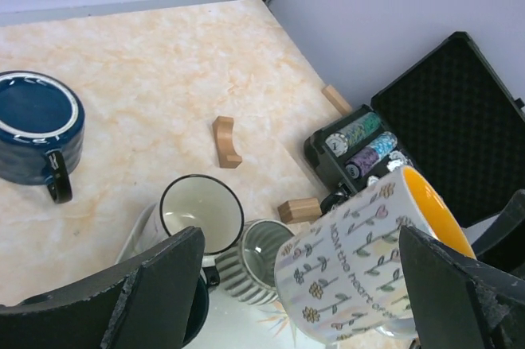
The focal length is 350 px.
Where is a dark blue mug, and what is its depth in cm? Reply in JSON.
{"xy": [25, 107], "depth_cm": 31.1}
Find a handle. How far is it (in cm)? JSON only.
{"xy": [59, 186], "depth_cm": 33.4}
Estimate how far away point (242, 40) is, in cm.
65.3
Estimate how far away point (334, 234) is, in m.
0.217
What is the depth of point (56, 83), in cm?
33.4
